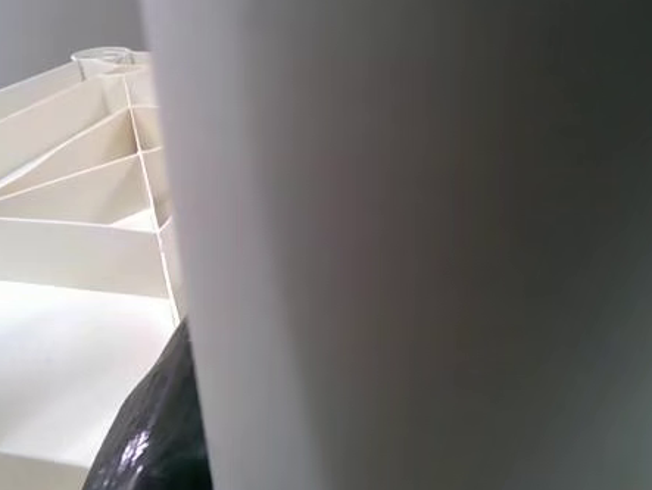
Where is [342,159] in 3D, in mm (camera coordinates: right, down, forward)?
(1, -7, 51)

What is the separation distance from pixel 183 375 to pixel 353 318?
22 millimetres

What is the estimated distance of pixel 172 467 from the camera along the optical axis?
62 mm

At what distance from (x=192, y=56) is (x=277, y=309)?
25 millimetres

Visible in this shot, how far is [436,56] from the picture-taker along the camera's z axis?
0.151 ft

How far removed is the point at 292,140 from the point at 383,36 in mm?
12

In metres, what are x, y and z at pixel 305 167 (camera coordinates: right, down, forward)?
(-0.002, -0.007, 0.052)

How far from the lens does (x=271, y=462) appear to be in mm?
63

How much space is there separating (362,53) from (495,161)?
0.014 meters

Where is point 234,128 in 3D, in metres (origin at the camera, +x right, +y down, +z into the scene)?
(-0.008, -0.011, 0.055)

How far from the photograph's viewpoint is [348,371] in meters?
0.057

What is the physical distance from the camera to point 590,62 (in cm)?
4.5

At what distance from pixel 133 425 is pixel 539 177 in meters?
0.047

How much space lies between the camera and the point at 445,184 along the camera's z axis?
4.9cm

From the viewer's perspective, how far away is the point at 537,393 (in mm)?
56

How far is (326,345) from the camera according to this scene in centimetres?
5.7

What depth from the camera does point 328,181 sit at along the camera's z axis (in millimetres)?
52

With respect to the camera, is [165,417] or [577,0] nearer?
[577,0]
